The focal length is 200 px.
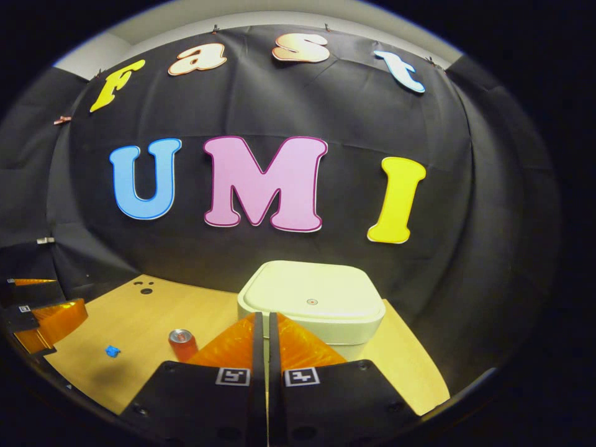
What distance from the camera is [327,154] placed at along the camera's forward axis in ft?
1.703

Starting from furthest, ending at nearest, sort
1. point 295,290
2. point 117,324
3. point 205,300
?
point 205,300 > point 117,324 > point 295,290

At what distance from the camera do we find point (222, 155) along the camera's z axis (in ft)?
1.672

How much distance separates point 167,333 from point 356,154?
80.4 centimetres

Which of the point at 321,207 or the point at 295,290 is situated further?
the point at 321,207

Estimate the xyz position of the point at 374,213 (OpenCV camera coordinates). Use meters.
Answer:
(0.234, -0.034, 0.572)

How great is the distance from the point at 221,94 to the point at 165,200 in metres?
0.432

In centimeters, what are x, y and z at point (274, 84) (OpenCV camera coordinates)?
(-4.5, -47.8, 45.7)

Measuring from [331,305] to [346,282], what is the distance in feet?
0.286

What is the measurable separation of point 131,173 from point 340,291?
0.733 metres

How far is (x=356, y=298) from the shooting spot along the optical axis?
0.248 meters

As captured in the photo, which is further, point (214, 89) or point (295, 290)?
point (214, 89)

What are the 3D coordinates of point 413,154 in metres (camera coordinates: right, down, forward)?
(0.370, -0.240, 0.512)

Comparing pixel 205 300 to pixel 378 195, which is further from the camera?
pixel 205 300

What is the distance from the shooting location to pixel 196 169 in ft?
1.717

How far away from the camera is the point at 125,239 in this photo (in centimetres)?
58.1

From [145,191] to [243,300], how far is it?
0.577 metres

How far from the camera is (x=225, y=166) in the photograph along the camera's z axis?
1.705 feet

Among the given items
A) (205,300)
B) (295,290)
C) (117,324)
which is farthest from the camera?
(205,300)

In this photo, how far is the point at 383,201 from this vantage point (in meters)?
0.559

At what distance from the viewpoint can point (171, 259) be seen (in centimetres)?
64.9

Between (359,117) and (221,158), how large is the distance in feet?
1.397

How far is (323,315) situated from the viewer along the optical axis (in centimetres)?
20.6
